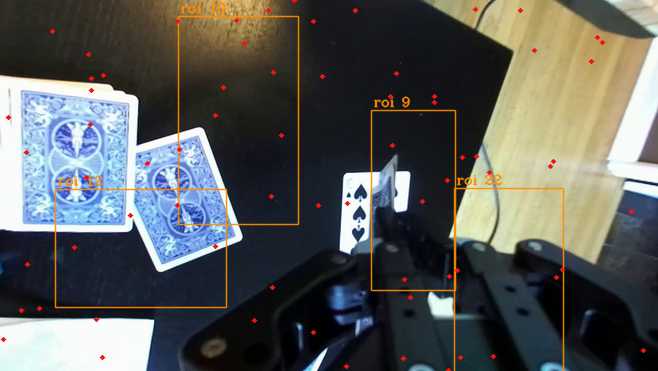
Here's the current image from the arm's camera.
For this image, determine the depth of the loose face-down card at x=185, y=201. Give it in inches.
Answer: 10.5
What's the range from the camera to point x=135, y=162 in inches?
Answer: 9.9
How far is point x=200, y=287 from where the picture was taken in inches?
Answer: 11.2
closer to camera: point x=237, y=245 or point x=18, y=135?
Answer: point x=18, y=135
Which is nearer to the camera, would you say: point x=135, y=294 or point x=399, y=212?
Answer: point x=399, y=212
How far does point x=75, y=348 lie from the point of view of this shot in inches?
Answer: 10.0
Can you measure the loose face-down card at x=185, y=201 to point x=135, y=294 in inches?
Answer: 2.9
